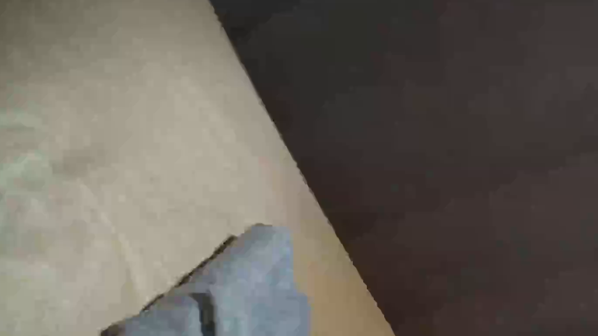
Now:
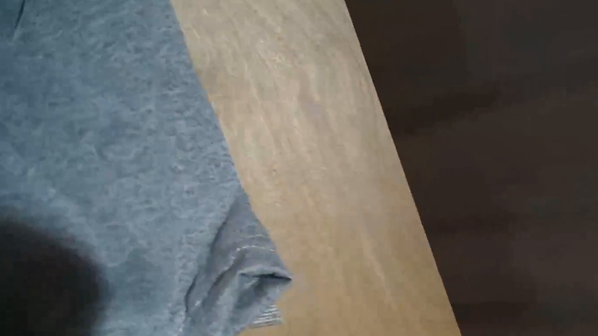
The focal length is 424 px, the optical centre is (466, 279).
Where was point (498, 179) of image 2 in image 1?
[411, 270]
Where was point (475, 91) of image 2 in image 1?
[379, 207]
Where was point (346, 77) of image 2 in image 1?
[384, 328]
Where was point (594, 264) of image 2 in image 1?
[502, 319]
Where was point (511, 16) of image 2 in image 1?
[399, 149]
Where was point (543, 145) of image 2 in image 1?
[443, 240]
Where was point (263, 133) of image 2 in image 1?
out of view
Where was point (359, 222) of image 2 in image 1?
out of view
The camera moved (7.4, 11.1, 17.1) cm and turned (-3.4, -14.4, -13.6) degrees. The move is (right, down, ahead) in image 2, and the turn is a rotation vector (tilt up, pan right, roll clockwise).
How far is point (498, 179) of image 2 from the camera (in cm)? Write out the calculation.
Same point in image 1: (411, 270)
Lens distortion: small
Without the rotation = (411, 270) rotated by (3.4, 14.4, 13.6) degrees = (524, 245)
Disparity in y = 245 - 179 = 66 px
Pixels from centre = 245 - 279 = -34 px
Depth = (focal length * move down - pixels from centre * move ahead) / disparity = (424 * 11.1 - (-34) * 17.1) / 66 = (4706.4 - (-581.4)) / 66 = 5287.8 / 66 = 80.1 cm
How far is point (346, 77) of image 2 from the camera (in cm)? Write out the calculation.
Same point in image 1: (384, 328)
Lens distortion: too large to triangulate
Depth by eye ~ 19.8 cm
